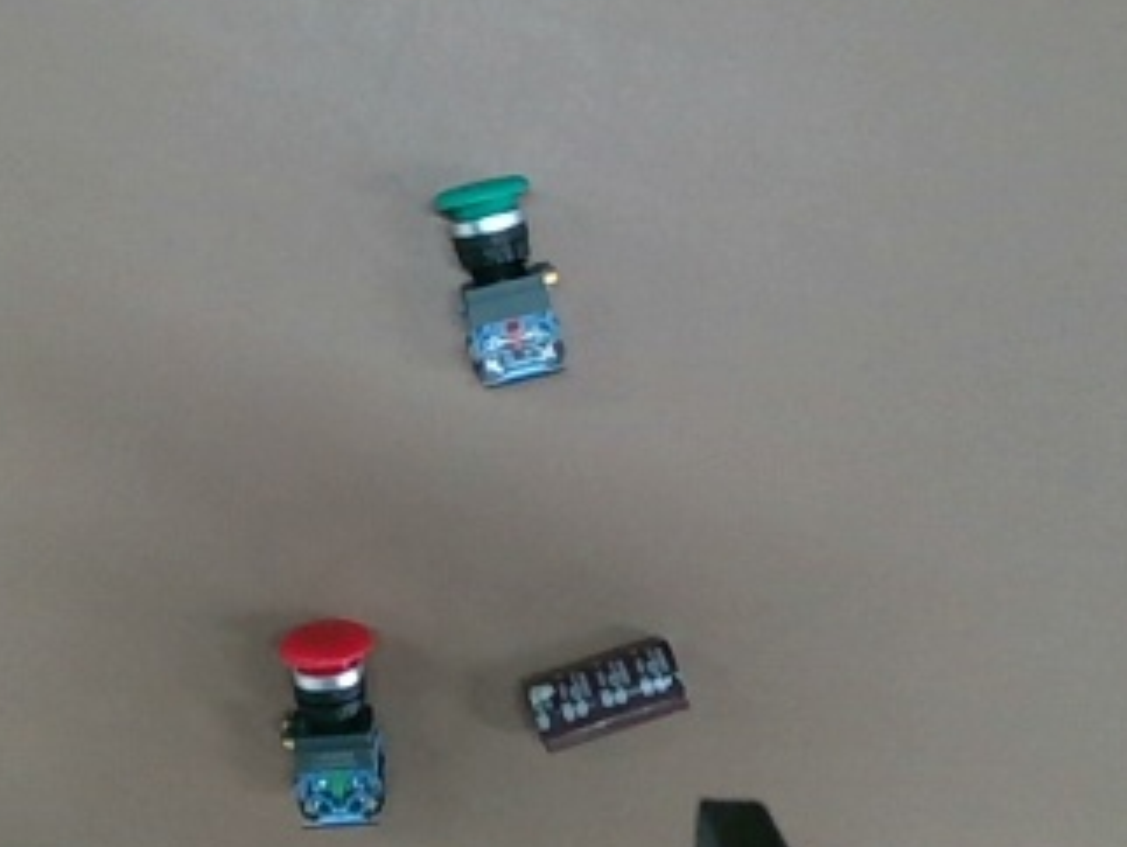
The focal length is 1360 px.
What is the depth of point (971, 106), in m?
0.541
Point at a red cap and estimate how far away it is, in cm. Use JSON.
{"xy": [316, 649], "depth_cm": 54.1}
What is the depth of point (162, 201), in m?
0.551
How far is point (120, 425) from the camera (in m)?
0.561
